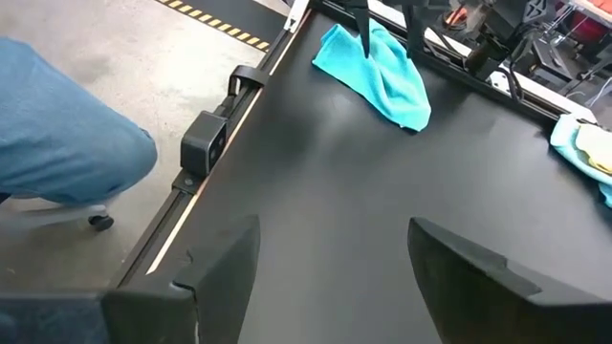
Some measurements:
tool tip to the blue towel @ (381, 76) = 40.8 cm
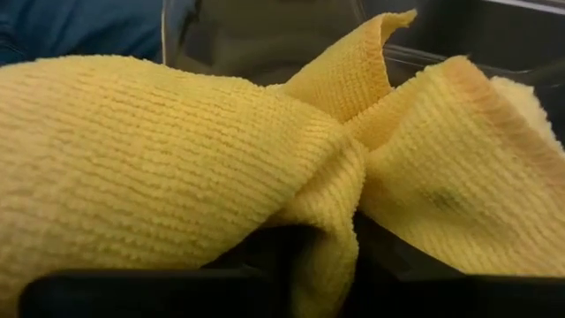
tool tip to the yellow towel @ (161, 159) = 6.6 cm
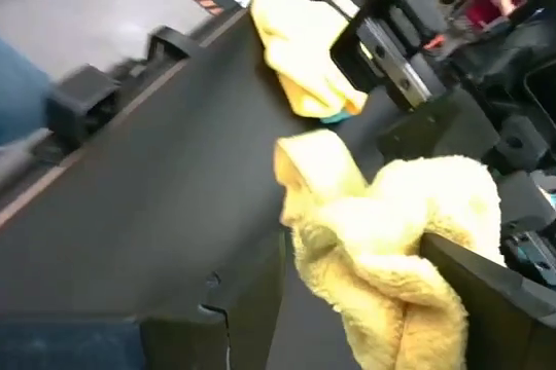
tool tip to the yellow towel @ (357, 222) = 1.8 cm
